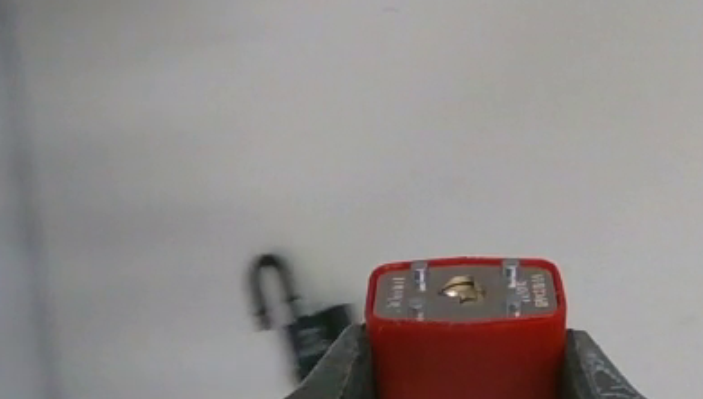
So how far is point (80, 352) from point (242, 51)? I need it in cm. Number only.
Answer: 30.8
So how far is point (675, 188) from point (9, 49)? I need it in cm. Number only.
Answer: 56.7
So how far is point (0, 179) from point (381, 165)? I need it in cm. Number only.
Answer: 36.4
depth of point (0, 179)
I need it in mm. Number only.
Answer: 709
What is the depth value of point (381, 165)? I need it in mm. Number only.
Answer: 518
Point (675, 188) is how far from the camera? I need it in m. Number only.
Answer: 0.411
